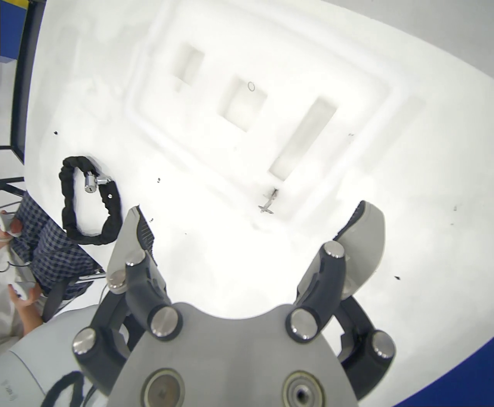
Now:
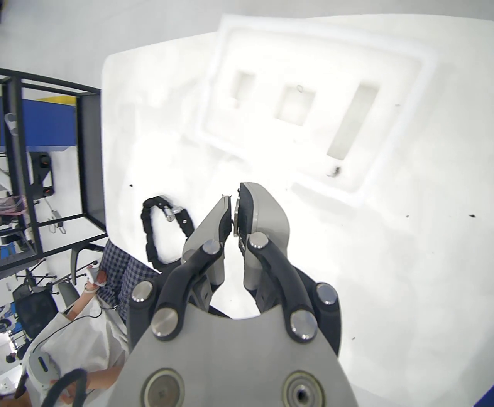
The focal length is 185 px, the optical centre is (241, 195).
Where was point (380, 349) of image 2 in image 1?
hidden
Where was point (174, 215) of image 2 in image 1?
[98, 186]
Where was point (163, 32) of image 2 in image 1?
out of view
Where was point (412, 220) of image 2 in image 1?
hidden
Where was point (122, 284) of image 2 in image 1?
[39, 240]
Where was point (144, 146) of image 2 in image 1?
[77, 90]
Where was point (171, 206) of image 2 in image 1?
[97, 173]
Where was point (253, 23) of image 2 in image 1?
out of view
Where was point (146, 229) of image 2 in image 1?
[64, 191]
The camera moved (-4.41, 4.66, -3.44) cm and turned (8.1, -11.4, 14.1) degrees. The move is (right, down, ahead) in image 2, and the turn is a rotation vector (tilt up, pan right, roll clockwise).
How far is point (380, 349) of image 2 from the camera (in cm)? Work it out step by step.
In image 1: hidden, so can't triangulate
Depth ≈ 28.9 cm
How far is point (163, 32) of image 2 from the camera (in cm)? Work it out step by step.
In image 1: out of view, so can't triangulate
Depth ≈ 117.4 cm
